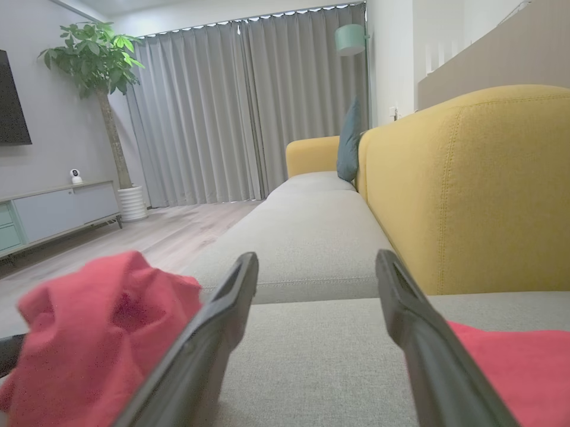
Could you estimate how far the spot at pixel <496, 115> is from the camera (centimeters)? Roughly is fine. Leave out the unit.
45
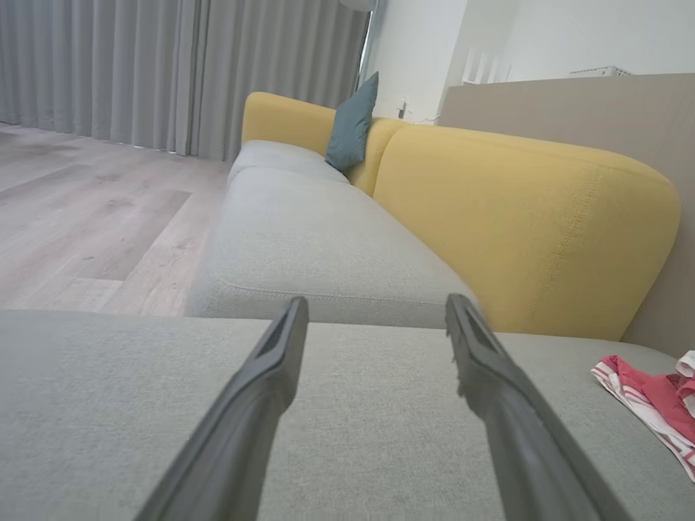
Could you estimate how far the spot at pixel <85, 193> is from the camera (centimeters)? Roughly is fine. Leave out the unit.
183
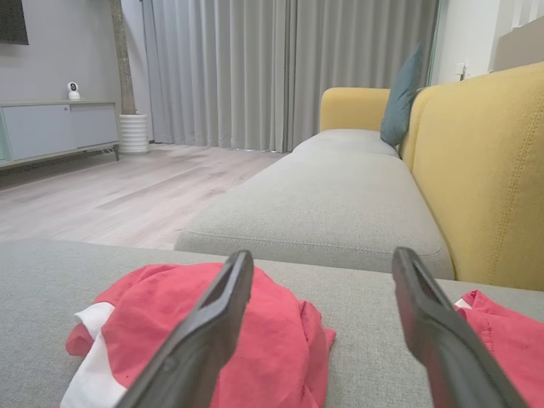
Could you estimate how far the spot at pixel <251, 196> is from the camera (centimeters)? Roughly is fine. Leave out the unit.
85
